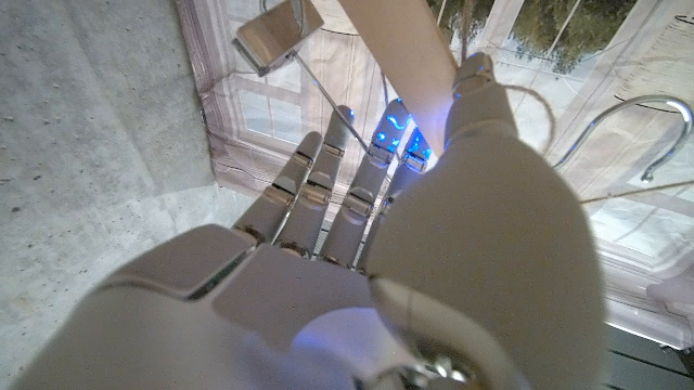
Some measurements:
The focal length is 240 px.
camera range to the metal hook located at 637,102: 41.3 cm.
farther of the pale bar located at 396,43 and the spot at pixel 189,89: The spot at pixel 189,89.
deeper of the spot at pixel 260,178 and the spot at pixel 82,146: The spot at pixel 260,178.
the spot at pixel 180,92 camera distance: 66.2 cm.
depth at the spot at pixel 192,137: 74.5 cm.
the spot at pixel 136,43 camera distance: 52.4 cm.
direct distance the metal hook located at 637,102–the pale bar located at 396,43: 56.6 cm.
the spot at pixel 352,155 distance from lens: 64.8 cm.
